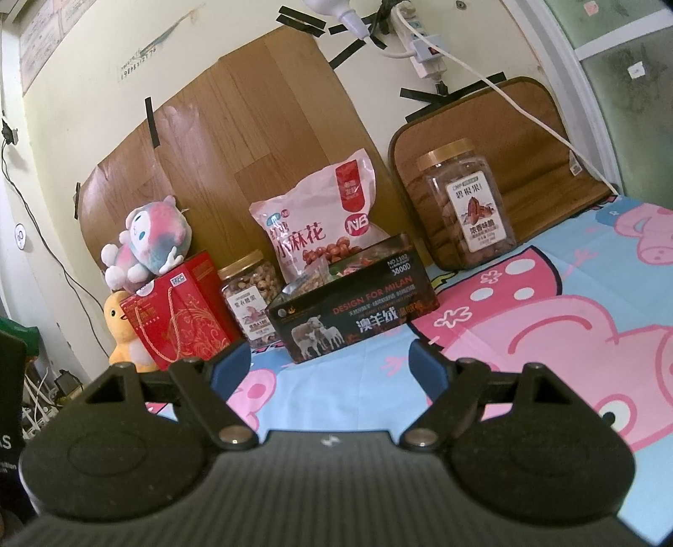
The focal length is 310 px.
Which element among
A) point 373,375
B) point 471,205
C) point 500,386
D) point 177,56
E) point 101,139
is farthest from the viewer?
point 101,139

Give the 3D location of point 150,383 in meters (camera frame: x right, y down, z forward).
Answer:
(-0.054, 0.034, 0.079)

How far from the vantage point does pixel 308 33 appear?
1.559 feet

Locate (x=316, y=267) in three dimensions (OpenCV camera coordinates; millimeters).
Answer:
(-16, -3, 438)

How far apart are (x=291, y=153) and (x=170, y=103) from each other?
12.02 inches

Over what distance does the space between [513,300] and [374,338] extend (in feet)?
0.549

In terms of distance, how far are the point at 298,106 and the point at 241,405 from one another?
49.8 cm

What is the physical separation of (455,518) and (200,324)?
56.1cm

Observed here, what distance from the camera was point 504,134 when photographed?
462mm

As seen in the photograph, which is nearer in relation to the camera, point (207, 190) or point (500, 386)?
point (500, 386)

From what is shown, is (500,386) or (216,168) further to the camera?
(216,168)

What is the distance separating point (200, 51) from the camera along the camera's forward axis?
0.504 metres

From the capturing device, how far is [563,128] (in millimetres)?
446

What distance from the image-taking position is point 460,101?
1.526ft

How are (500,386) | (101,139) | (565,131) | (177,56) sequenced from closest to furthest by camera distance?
(500,386), (565,131), (177,56), (101,139)

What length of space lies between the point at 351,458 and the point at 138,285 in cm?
63.2

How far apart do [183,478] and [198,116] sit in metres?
0.654

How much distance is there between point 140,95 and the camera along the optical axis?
0.546 meters

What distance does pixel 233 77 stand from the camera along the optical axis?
1.674 feet

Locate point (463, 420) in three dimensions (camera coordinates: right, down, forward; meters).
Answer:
(0.031, 0.035, 0.062)

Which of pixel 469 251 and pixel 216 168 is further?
pixel 216 168

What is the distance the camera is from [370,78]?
493 millimetres

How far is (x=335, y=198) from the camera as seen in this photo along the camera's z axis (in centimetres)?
52.5
